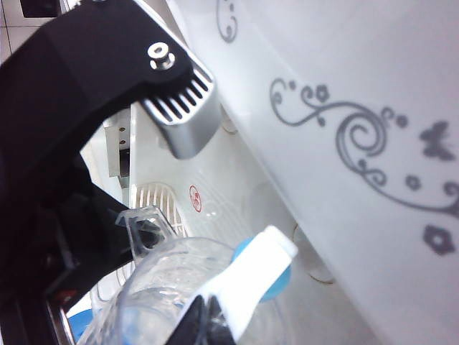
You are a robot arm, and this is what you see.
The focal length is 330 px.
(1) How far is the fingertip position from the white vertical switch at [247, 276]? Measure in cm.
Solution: 1.6
